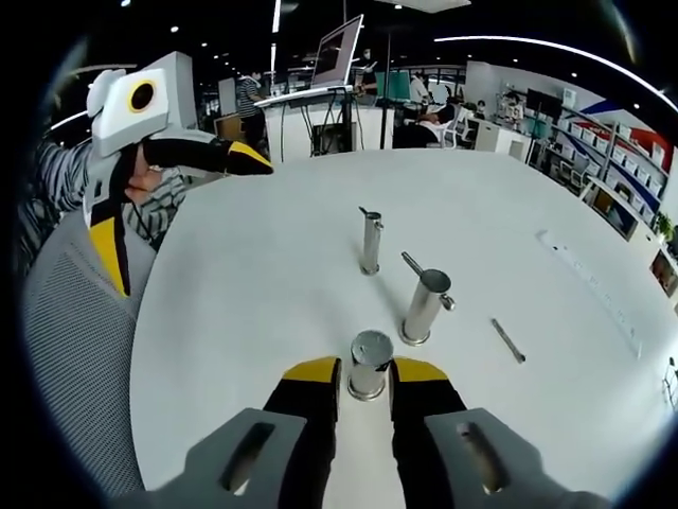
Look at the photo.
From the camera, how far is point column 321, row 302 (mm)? 195 mm or so.
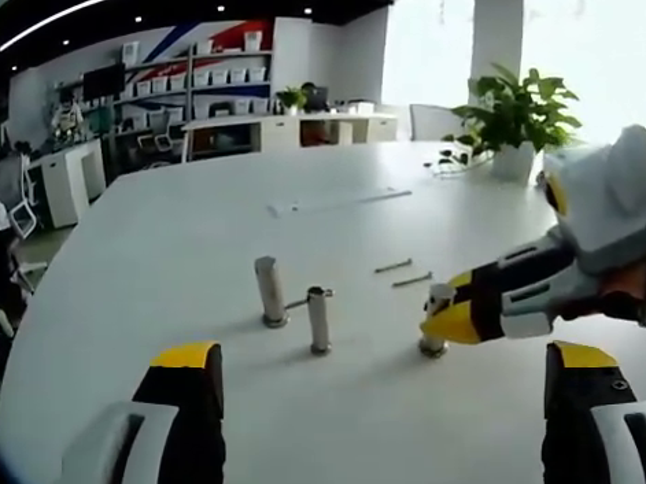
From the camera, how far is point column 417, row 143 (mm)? 1253 mm or so.
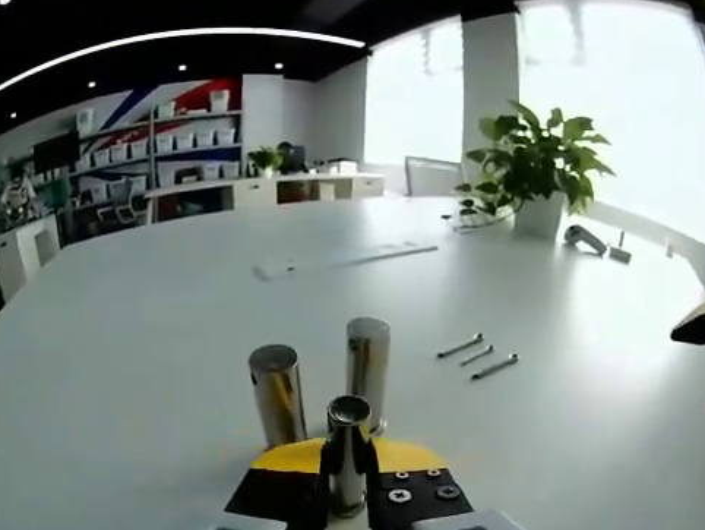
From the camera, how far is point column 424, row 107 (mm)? 3308 mm or so.
